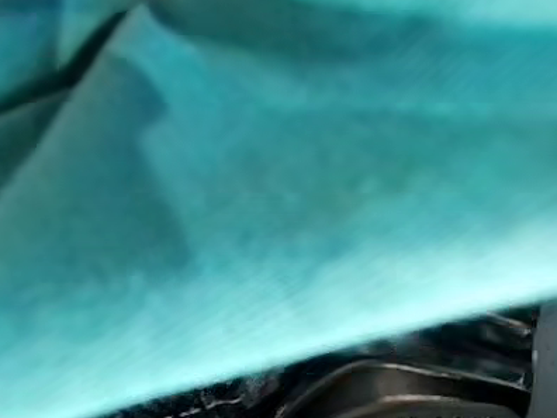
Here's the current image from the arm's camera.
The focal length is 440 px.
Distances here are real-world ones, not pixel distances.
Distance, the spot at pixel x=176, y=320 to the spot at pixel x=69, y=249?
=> 0.7 inches.
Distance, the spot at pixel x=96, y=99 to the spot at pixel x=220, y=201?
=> 1.0 inches.
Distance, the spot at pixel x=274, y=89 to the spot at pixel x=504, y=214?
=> 1.2 inches.
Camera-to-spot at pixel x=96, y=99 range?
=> 2.4 inches.
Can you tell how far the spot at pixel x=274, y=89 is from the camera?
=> 2.4 inches.
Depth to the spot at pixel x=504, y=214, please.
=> 2.1 inches.
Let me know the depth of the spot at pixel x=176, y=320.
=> 2.2 inches.
